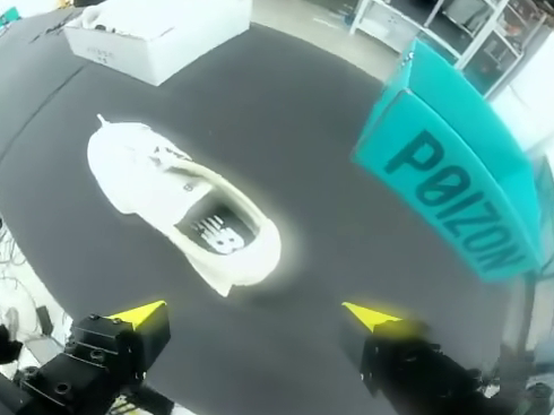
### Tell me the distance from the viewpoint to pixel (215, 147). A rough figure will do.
32 centimeters

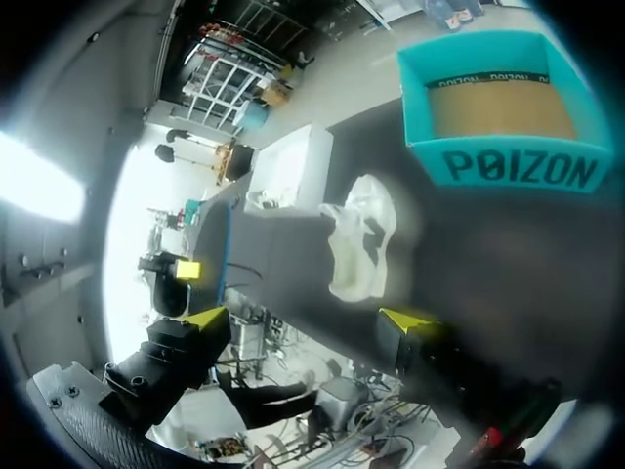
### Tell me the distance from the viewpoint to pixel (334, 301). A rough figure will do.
52 centimeters

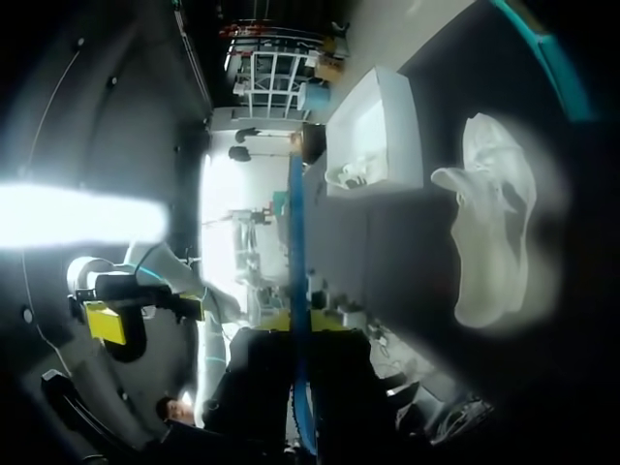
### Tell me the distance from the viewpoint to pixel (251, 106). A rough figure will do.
377 centimeters

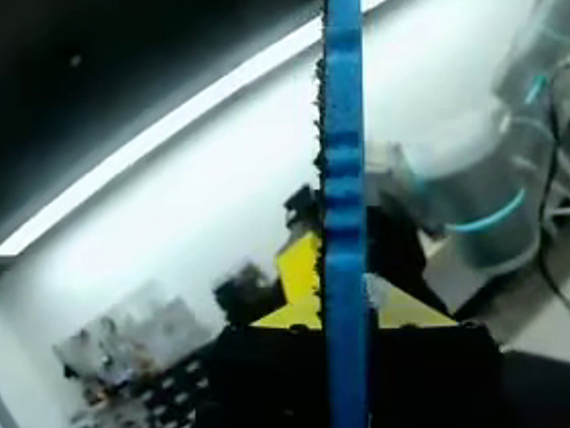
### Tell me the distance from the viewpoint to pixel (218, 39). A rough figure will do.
306 centimeters

